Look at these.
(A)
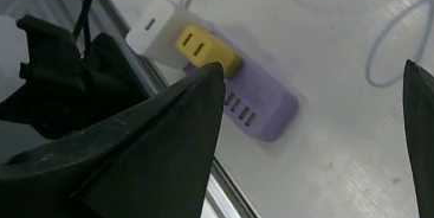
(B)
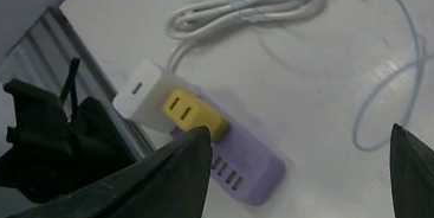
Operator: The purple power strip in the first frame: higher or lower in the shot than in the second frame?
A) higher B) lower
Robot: A
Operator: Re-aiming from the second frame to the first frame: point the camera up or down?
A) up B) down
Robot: B
